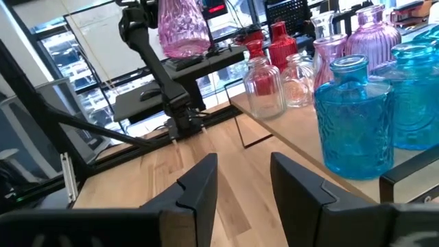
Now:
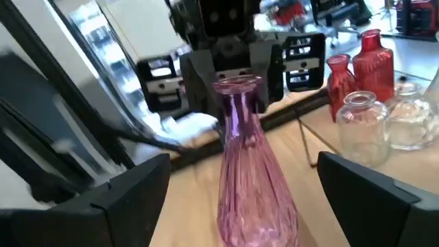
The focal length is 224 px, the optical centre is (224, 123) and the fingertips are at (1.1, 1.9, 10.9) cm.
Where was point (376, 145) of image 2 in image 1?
[276, 104]
